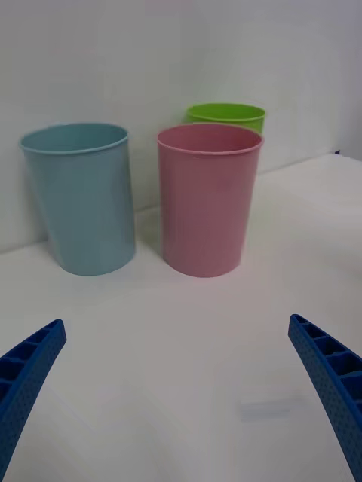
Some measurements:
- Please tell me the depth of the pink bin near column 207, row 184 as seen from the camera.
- approx. 41.4 cm
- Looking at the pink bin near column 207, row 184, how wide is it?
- approx. 14.2 cm
